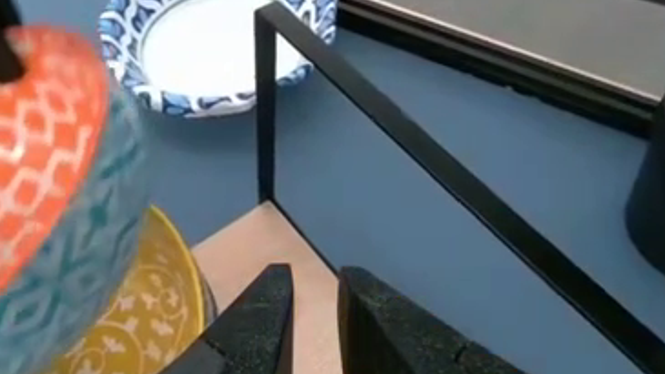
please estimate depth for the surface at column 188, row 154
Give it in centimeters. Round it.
42 cm
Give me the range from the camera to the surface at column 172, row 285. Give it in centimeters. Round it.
20 cm
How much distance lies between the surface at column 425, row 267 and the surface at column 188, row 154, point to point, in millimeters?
180 mm
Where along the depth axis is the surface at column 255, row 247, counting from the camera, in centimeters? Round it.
33 cm
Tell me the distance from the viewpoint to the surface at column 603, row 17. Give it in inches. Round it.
71 in
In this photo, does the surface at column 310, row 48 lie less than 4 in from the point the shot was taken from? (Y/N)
N
